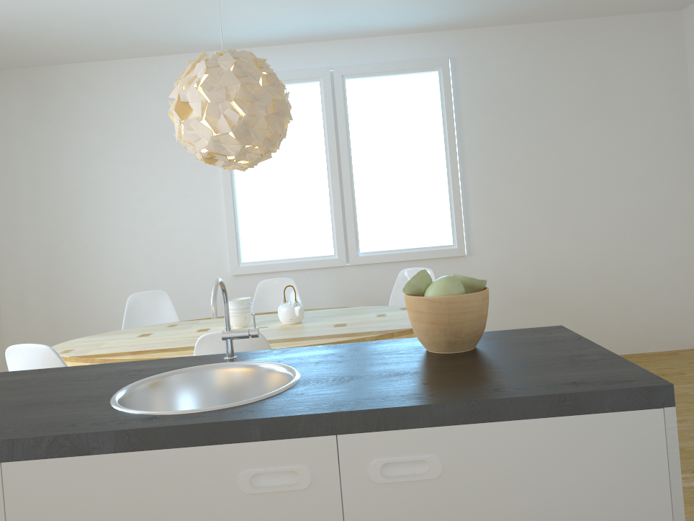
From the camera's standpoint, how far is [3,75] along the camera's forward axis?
5.05m

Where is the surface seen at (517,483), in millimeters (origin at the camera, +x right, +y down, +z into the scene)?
(302, 392, 1157)

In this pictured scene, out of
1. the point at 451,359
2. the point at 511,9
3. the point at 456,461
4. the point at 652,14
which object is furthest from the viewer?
the point at 652,14

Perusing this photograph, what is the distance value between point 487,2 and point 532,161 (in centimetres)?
133

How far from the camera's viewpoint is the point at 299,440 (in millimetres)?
1154

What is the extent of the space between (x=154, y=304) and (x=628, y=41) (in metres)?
4.15

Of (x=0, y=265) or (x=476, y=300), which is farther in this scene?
(x=0, y=265)

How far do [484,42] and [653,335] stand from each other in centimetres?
270

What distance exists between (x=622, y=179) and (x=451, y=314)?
4.17m

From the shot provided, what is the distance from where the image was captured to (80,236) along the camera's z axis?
5.13 meters

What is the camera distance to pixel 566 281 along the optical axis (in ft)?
16.8

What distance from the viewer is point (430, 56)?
5.01 metres

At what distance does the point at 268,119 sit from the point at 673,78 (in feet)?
11.8

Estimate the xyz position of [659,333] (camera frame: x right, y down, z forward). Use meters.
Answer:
(2.50, 0.58, 5.15)

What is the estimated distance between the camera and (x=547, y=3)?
14.8 feet

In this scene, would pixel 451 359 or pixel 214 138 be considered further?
pixel 214 138

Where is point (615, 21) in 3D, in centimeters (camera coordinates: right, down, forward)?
(215, -191, 497)

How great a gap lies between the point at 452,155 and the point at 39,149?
10.9 ft

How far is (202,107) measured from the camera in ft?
10.1

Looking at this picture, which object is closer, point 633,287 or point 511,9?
point 511,9

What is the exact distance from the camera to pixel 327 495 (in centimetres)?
116

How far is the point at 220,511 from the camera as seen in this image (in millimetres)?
1165

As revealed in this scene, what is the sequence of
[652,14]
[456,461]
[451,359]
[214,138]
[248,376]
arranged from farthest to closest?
[652,14], [214,138], [248,376], [451,359], [456,461]
